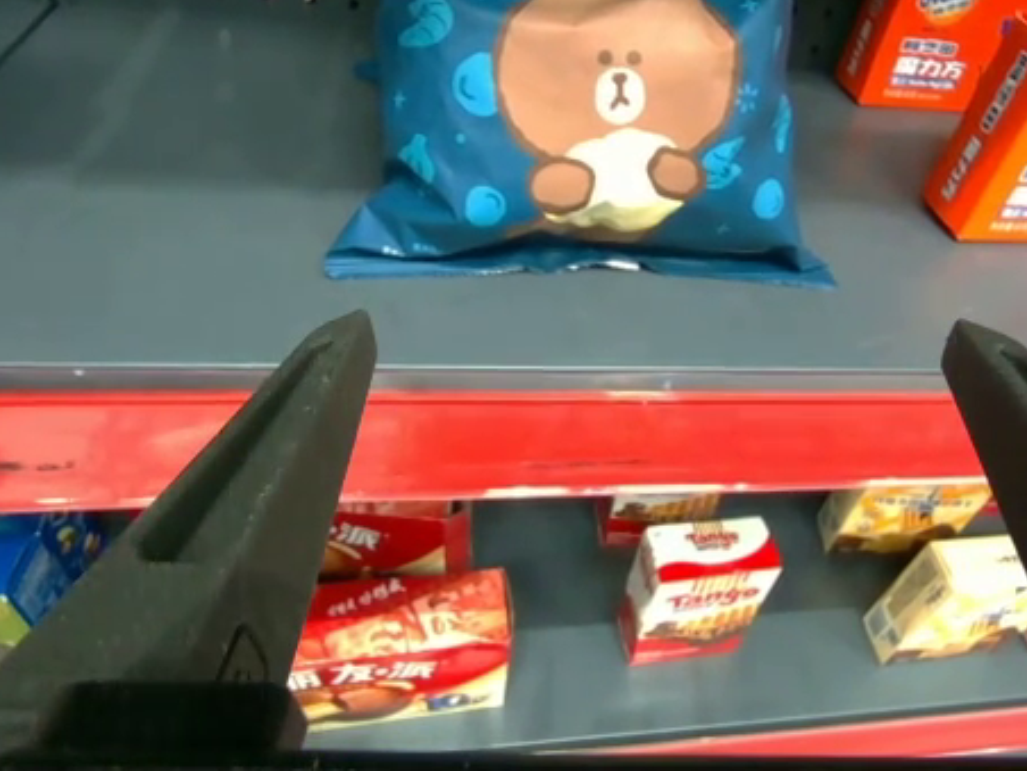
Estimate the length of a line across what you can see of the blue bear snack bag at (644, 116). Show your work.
True span ≈ 17.0 cm
Edges: (383, 111), (792, 119)
Span in the image = √((792 - 383)² + (119 - 111)²) = 409 px
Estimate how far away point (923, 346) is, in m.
0.324
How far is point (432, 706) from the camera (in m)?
0.576
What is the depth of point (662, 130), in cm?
29.3
